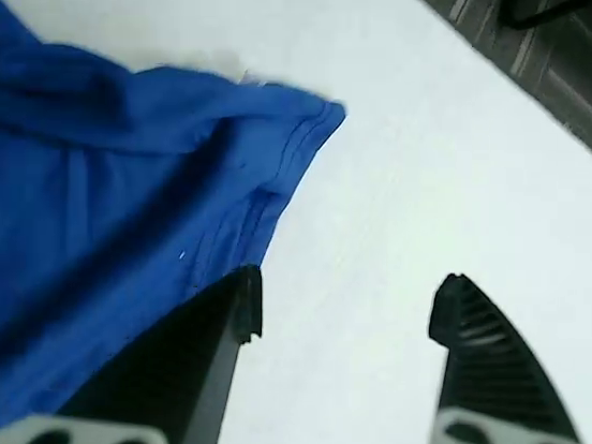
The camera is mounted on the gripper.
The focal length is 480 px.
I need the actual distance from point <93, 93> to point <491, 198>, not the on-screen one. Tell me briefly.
Looks like 261 mm.
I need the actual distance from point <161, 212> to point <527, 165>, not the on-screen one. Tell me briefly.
Looks like 262 mm.
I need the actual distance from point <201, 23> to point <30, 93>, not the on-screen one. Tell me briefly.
Looks like 98 mm.
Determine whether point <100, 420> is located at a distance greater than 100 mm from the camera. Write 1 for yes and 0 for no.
0
